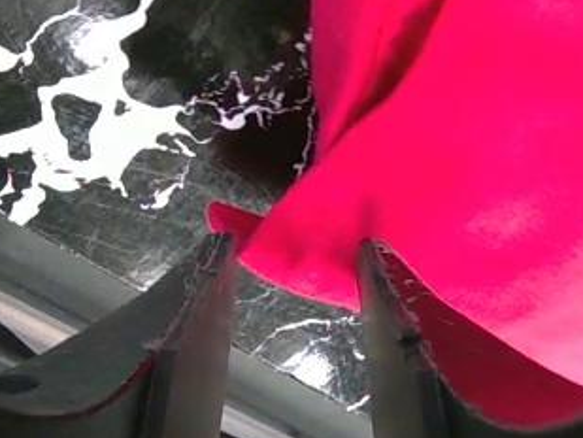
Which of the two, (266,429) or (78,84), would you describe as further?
(266,429)

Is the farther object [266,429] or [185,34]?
[266,429]

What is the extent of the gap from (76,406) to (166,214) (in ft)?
0.367

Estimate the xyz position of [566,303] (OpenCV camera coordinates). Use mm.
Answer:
(64, 19, 170)

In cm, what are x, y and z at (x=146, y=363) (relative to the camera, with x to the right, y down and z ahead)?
(-1.7, 1.7, 8.6)

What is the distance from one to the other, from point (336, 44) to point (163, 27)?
0.124ft

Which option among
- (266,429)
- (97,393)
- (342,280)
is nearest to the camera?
(97,393)

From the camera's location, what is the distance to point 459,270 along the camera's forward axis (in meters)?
0.163

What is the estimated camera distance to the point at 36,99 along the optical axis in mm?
155

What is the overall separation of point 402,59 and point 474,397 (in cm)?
7.6

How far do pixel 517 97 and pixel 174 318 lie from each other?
0.078m

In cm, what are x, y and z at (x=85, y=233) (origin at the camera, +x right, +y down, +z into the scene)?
(-5.0, 0.3, 18.0)

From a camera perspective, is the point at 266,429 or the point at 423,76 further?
the point at 266,429

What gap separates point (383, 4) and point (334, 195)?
42 mm

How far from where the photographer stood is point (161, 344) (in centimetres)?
9.3

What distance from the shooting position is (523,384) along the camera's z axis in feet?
0.263

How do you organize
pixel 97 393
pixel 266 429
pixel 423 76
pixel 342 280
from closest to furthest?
pixel 97 393 → pixel 423 76 → pixel 342 280 → pixel 266 429

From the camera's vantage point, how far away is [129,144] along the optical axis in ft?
0.541

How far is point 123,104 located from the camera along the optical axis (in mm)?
158

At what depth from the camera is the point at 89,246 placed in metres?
0.183

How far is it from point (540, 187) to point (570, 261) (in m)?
0.022

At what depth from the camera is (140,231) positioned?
18.2cm

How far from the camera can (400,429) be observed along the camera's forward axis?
9.9 centimetres
